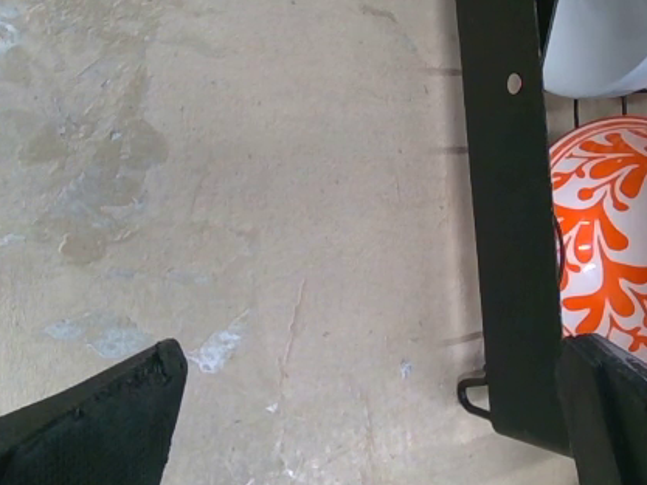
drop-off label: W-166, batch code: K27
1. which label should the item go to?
W-166
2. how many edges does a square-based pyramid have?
Eight edges
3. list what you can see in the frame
A worn beige surface, a black rack, an orange and white patterned dish, part of a plain white dish, and two dark gripper fingers.
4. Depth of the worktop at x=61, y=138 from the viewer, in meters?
0.250 meters.
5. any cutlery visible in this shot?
No, there's no cutlery in view.
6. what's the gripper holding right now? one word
Nothing
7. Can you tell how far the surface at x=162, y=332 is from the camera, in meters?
0.264 meters.
